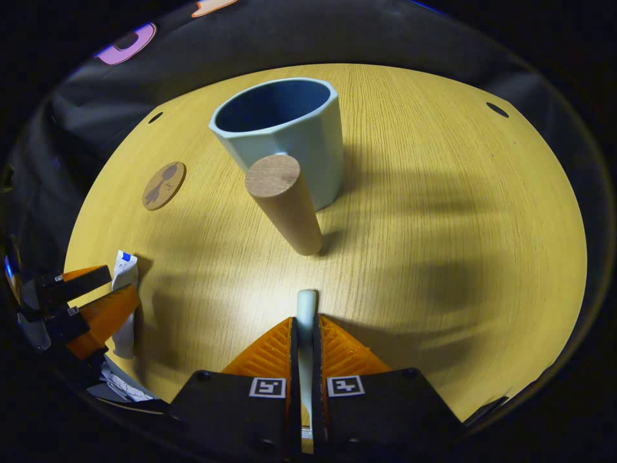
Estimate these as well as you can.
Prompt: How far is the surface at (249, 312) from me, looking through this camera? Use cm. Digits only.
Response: 14.9

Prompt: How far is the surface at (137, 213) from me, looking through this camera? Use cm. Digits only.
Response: 22.5

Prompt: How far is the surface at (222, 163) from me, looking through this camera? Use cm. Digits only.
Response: 22.1

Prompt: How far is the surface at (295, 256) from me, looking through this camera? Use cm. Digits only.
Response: 16.0

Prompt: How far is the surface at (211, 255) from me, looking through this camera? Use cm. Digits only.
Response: 17.5

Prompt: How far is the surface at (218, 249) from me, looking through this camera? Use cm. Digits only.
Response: 17.6

